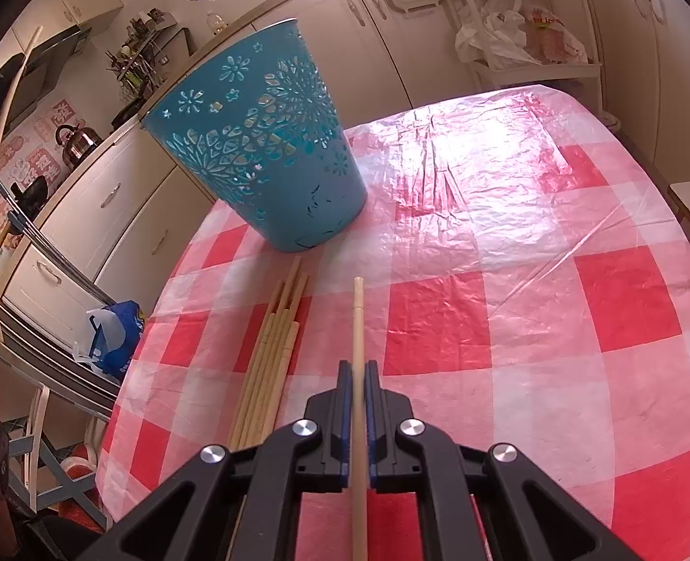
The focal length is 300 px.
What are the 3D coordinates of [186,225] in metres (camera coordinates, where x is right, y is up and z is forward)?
(-0.794, 0.285, 1.306)

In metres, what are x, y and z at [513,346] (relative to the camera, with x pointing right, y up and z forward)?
(0.078, -0.030, 0.118)

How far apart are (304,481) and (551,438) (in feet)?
0.318

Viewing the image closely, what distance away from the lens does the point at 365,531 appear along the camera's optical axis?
0.085 metres

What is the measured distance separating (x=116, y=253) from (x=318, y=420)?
1294 millimetres

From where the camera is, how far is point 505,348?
120 millimetres

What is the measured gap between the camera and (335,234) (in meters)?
0.229

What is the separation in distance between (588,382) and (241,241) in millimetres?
309

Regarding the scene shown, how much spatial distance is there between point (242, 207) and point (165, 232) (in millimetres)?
1265

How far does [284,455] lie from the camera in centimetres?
6.5

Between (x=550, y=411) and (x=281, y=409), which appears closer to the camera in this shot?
(x=550, y=411)

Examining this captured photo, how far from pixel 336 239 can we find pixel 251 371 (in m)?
0.116

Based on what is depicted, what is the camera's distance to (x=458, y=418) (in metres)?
0.110

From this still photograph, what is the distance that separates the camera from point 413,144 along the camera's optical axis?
0.857ft

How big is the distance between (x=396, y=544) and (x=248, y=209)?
8.68 inches

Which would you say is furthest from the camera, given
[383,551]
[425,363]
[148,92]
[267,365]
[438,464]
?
[148,92]

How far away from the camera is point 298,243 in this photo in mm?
230

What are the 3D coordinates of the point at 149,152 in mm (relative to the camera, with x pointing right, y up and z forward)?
(-950, 633, 1098)

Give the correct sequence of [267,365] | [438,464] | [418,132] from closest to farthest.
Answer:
[438,464], [267,365], [418,132]

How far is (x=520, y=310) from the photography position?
0.126 meters

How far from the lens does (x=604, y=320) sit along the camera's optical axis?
99 mm

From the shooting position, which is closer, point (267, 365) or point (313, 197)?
point (267, 365)
